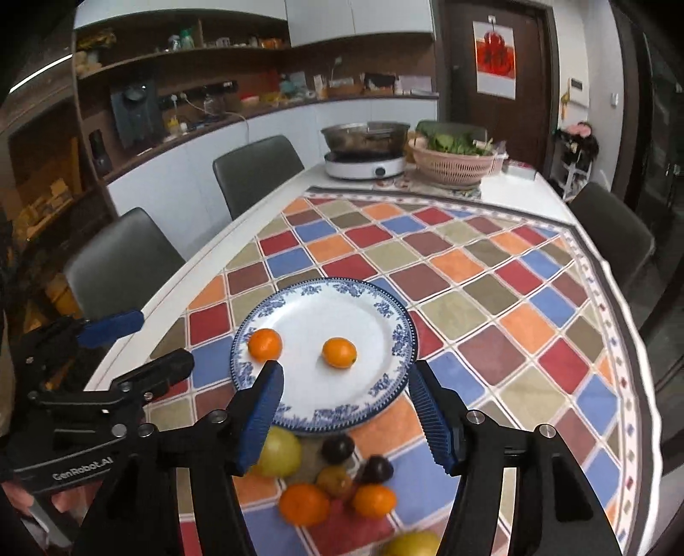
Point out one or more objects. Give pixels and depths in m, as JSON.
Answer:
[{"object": "pot", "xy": [366, 137], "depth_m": 0.582}, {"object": "cooker", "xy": [364, 168], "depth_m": 0.643}, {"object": "tablecloth", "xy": [492, 274], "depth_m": 0.366}, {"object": "brownish fruit", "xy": [334, 481], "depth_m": 0.173}, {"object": "yellow-green fruit", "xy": [280, 453], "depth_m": 0.179}]

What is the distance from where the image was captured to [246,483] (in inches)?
7.47

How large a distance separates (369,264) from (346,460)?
0.287 meters

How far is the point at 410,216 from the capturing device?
1.694 feet

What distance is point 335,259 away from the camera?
0.429 meters

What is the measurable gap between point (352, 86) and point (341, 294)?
1.927 meters

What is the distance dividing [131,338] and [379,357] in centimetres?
41.4

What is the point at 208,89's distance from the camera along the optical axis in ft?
3.563

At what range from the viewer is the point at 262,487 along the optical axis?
0.188 metres

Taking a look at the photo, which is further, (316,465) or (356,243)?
(356,243)

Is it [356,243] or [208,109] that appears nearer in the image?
[356,243]

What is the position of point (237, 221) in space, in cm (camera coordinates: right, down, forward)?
(-26.6, -18.1, 59.5)

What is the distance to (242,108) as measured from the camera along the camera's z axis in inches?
49.98

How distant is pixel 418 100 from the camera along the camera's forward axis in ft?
4.441

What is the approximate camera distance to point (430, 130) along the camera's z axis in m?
0.659

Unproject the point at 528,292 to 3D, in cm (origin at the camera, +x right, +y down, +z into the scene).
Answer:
(27.5, -0.4, 32.9)

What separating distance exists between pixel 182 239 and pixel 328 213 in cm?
75.5

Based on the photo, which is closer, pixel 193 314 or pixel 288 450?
pixel 288 450
